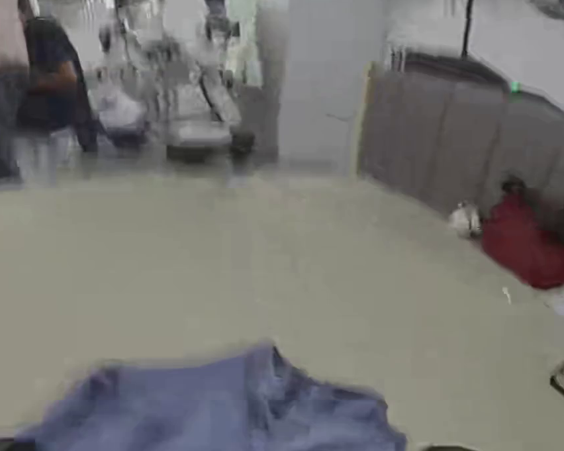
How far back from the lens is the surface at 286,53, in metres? 3.055 m
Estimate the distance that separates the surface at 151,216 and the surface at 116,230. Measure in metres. 0.098 m
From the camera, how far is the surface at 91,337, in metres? 0.345 m
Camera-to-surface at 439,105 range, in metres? 0.975 m
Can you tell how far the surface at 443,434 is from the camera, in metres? 0.295 m
